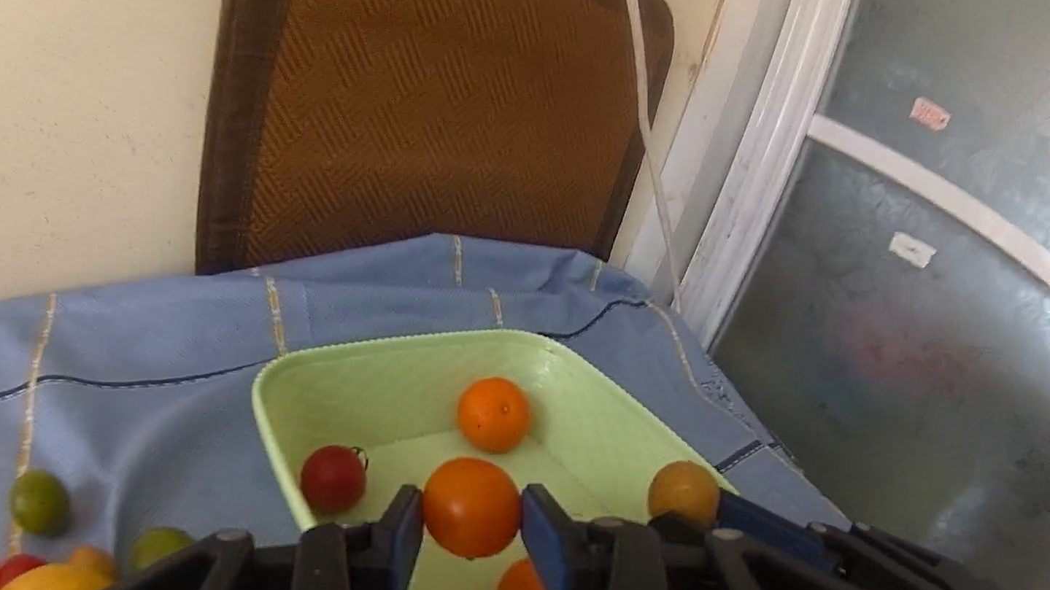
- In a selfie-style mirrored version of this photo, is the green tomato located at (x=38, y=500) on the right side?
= yes
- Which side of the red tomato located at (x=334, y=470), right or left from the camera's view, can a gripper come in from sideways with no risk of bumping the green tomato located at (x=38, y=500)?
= right
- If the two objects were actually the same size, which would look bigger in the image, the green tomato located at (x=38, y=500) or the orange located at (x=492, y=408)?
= the green tomato
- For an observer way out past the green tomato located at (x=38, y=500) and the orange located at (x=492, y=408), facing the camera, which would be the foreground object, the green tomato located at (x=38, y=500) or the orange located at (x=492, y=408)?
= the orange
